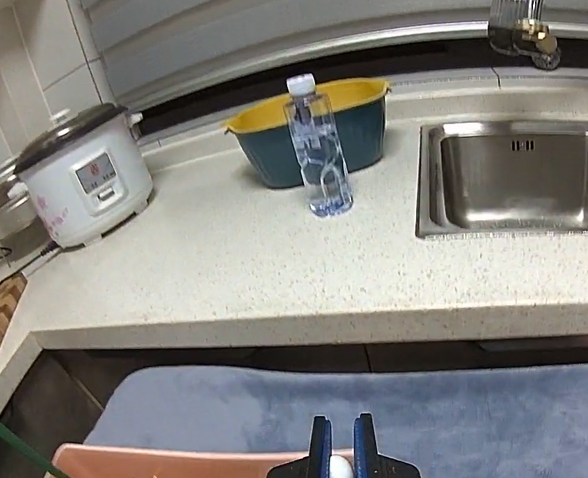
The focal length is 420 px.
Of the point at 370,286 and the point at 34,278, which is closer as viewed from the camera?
the point at 370,286

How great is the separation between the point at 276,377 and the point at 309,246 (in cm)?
16.0

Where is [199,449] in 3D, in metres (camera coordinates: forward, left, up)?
(0.343, 0.091, -0.186)

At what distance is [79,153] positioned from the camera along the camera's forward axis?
0.662 metres

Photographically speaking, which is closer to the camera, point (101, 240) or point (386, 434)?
point (386, 434)

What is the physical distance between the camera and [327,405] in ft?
1.137

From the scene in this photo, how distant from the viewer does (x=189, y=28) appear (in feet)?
2.846

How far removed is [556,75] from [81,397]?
1106 mm

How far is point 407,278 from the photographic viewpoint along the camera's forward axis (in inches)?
15.13

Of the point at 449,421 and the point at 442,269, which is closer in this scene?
the point at 449,421

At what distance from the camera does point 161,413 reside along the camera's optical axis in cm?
39.8

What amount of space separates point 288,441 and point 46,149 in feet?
2.089

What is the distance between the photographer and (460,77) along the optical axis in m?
0.798

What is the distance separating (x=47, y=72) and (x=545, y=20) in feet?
3.914

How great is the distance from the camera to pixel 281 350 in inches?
16.40

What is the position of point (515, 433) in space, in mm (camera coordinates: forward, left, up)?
(259, -165, -141)

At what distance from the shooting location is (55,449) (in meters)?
0.544

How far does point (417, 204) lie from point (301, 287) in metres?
0.189

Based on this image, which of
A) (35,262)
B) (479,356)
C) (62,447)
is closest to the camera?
(62,447)

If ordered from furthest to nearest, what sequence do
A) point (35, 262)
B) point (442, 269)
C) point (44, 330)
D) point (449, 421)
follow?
point (35, 262)
point (44, 330)
point (442, 269)
point (449, 421)

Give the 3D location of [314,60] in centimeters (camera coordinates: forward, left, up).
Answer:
(88.4, -3.6, 40.4)

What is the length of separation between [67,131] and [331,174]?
485mm

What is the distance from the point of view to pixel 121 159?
72.9 cm
